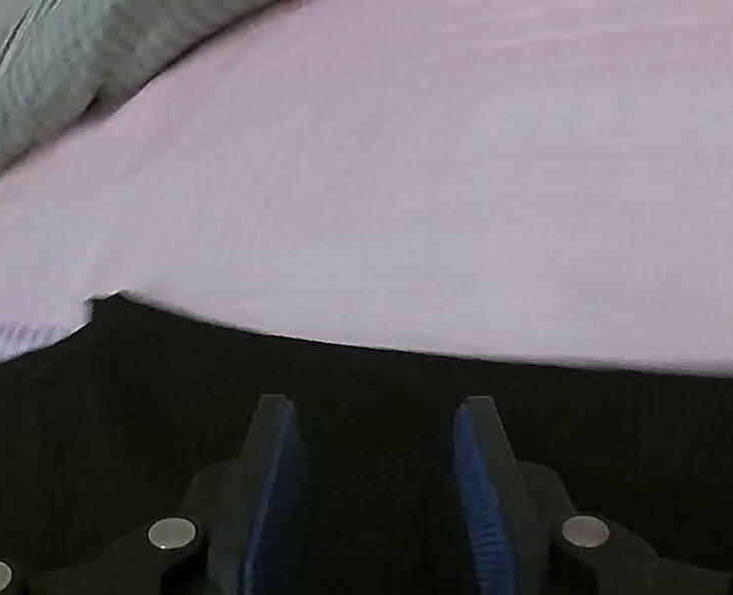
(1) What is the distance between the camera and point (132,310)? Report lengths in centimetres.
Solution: 30.5
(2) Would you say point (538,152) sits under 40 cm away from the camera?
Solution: yes
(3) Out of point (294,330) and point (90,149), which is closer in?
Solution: point (294,330)
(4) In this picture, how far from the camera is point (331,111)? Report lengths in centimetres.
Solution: 31.5
